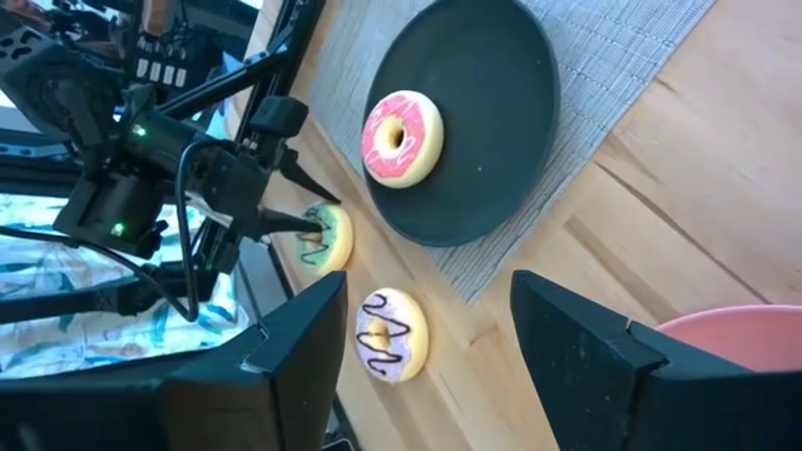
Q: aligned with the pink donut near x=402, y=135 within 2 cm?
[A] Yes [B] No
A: A
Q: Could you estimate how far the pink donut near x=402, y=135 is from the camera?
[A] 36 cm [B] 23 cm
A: A
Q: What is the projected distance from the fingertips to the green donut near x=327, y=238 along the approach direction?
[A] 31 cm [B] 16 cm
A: A
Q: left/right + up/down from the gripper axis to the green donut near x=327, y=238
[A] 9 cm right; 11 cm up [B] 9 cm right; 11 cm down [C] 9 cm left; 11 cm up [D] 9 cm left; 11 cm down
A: D
